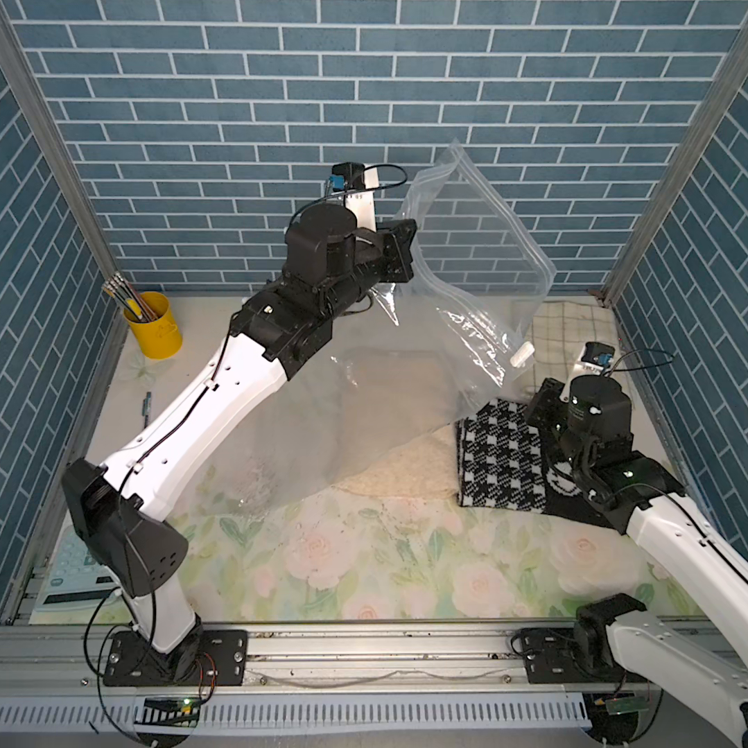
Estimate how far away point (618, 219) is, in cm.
110.6
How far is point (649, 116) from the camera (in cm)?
93.6
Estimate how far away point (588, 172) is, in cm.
102.3
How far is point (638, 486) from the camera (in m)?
0.56
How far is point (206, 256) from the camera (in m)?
1.18
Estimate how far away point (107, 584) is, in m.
0.79
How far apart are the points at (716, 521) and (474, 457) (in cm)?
46.0
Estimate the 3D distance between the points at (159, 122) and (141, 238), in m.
0.30
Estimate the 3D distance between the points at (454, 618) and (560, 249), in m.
0.81
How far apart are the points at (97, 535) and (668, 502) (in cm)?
57.6
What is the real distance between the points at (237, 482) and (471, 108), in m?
0.80
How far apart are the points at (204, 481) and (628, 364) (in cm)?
96.8
